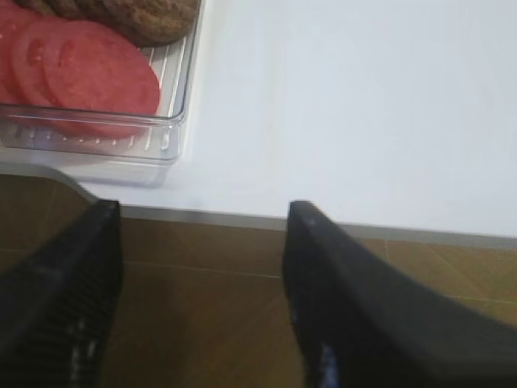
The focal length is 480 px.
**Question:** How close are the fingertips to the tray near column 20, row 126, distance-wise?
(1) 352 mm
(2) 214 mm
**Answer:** 2

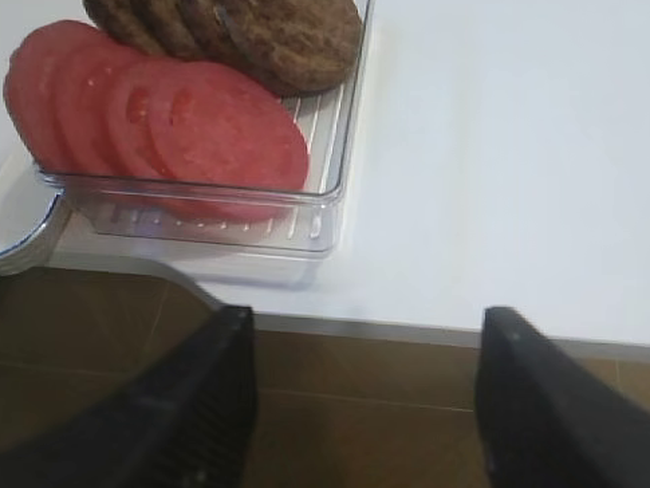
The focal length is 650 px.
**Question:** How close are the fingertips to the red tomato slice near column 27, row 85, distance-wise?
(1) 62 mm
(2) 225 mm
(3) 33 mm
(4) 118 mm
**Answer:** 2

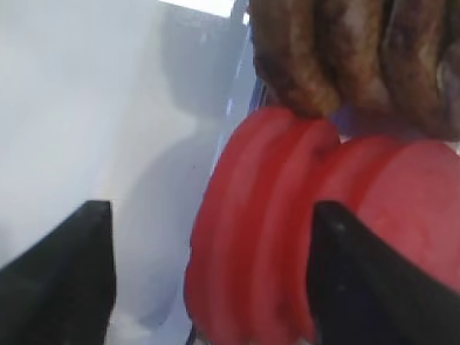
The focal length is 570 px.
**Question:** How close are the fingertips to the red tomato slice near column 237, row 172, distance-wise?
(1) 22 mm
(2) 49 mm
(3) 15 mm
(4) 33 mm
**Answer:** 2

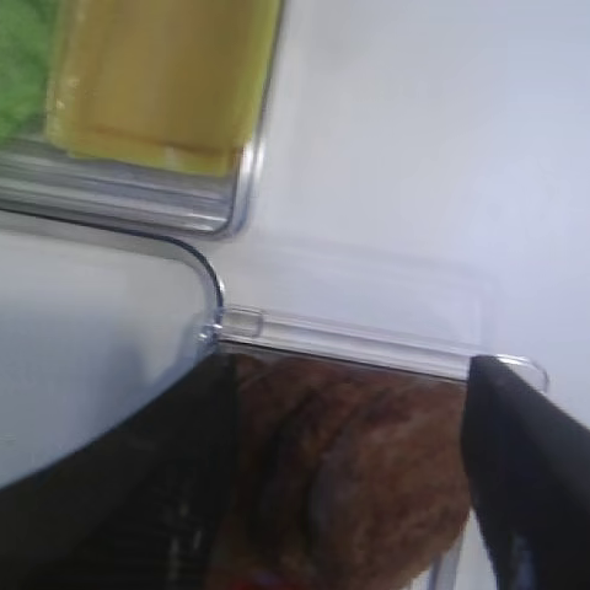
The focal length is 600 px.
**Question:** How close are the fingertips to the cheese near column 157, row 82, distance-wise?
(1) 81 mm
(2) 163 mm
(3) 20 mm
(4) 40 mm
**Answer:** 2

